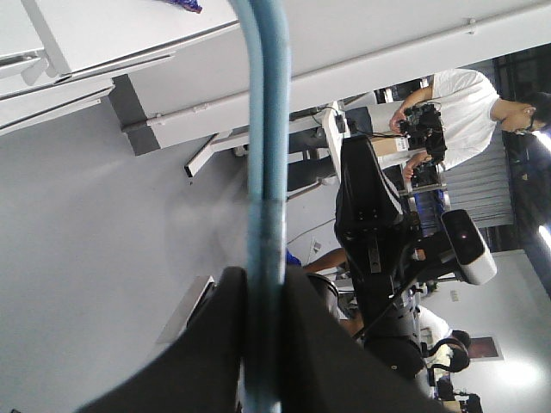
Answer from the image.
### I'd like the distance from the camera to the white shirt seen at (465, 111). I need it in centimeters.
The white shirt seen at (465, 111) sits about 199.2 centimeters away.

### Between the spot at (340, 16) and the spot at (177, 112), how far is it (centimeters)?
They're about 66.1 centimeters apart.

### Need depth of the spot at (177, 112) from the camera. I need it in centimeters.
157.4 centimeters, roughly.

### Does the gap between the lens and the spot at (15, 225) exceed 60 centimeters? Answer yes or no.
yes

